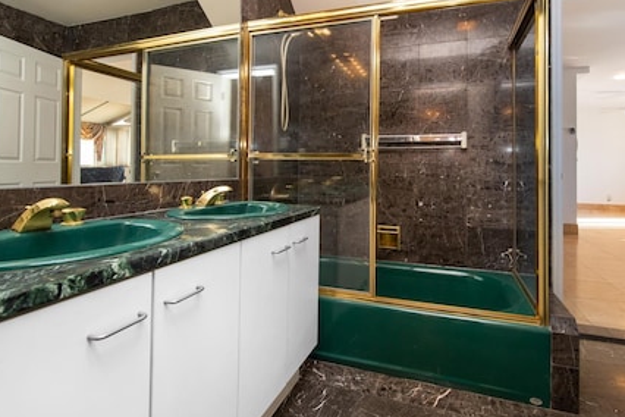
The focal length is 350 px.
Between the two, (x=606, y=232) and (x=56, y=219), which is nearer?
(x=56, y=219)

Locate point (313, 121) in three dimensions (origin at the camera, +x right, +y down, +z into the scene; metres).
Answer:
(0.02, -0.65, 2.48)

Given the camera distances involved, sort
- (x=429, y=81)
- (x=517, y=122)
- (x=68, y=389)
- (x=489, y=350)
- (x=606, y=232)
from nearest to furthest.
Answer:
(x=68, y=389) → (x=489, y=350) → (x=517, y=122) → (x=429, y=81) → (x=606, y=232)

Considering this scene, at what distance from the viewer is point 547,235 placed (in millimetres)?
1532

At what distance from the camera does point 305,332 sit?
1.62 m

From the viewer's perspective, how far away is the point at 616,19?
9.56 ft

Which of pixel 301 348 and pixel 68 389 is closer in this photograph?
pixel 68 389

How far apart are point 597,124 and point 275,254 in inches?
355

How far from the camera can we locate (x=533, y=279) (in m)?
1.67

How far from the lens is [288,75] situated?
2.37m

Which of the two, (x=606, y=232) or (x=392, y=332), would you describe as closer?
(x=392, y=332)

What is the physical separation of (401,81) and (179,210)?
5.92ft

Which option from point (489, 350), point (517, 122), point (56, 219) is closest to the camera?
point (56, 219)

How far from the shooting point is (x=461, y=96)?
2.31 meters

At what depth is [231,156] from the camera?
2079 mm

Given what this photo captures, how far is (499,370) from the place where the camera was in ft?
5.04

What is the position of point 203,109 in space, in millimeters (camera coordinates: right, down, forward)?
(-590, -559, 1921)

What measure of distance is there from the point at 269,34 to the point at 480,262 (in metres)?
2.04

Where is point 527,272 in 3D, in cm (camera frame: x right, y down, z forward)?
(117, 33, 182)

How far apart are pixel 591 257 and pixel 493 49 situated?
9.47 feet

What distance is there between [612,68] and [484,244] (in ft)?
13.9

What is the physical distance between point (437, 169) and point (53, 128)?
7.06ft

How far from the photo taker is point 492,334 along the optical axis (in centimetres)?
153
